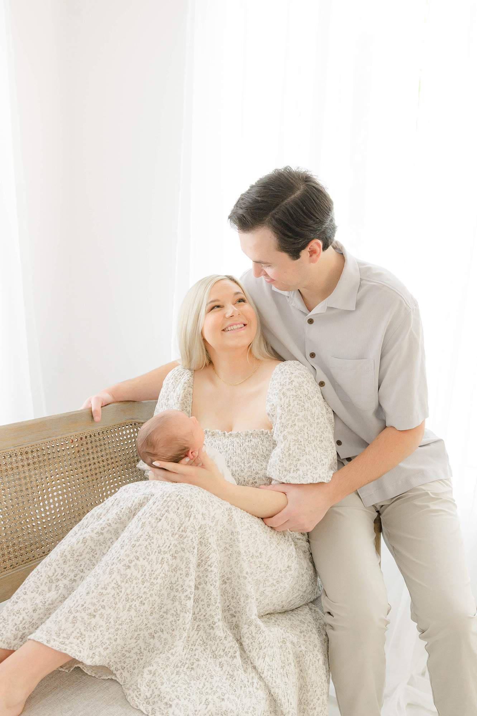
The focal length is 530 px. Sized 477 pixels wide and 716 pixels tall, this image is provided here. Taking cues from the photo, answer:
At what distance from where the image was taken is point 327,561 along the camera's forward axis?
1472 millimetres

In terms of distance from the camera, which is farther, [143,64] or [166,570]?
[143,64]

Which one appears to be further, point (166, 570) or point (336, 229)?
point (336, 229)

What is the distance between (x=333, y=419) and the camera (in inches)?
65.3

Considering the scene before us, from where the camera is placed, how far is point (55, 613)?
1.12 m

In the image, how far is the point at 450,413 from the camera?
187 centimetres

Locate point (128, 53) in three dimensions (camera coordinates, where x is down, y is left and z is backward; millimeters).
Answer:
(-1471, 531, -2580)

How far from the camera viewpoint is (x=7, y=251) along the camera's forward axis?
233cm

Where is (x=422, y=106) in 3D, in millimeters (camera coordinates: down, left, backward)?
(-852, -623, -1810)

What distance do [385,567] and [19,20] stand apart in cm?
281

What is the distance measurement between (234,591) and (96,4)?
272cm

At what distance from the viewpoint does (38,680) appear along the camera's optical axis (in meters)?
1.10

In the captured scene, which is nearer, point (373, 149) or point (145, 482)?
point (145, 482)

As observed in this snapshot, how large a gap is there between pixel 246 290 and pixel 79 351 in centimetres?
145

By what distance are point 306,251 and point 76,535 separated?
97 cm

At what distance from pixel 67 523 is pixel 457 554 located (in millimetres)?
1130

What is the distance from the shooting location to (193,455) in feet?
4.70

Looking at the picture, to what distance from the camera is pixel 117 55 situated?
2604mm

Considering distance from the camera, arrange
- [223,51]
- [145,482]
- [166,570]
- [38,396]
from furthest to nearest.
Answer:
[38,396], [223,51], [145,482], [166,570]

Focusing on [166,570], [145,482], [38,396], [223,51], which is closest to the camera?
[166,570]

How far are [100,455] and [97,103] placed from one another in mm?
1874

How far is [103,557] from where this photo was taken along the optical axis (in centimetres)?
121

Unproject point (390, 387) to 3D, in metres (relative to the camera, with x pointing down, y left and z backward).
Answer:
(0.08, -0.44, -1.55)
